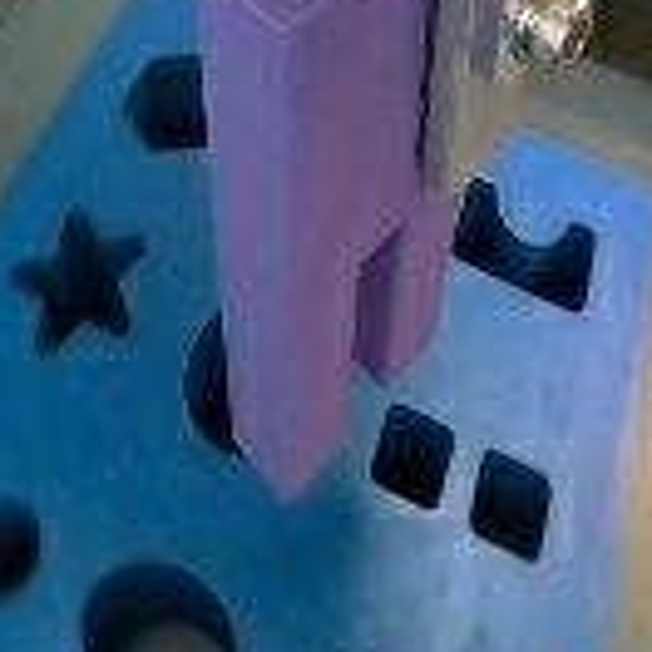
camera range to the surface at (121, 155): 29.4 centimeters.
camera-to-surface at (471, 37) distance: 12.3 centimeters.
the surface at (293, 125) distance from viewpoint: 11.9 centimeters.
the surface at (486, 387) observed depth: 26.1 centimeters.
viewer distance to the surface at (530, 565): 23.8 centimeters.
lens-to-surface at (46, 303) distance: 27.6 centimeters.
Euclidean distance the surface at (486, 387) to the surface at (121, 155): 15.0 centimeters.
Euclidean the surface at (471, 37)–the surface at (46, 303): 19.7 centimeters.
